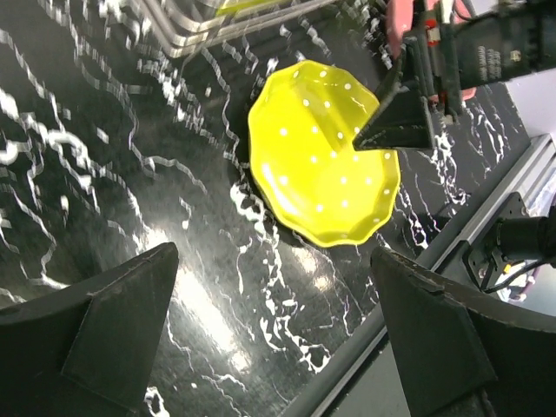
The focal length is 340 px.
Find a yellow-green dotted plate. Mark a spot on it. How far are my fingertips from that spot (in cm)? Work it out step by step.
Where the fingertips would meet: pixel (274, 255), depth ≈ 14.9 cm
Yellow-green dotted plate: pixel (331, 191), depth ≈ 36.3 cm
Ahead = object depth − fingertip depth = 36.3 − 14.9 = 21.4 cm
Right of the fingertips ≈ 5.8 cm
Down from the fingertips ≈ -4.1 cm
Distance = √(ahead² + right² + down²) = √(21.4² + 5.8² + (-4.1)²) = 22.5 cm
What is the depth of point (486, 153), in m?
0.550
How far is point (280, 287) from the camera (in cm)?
32.8
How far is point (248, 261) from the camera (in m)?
0.314
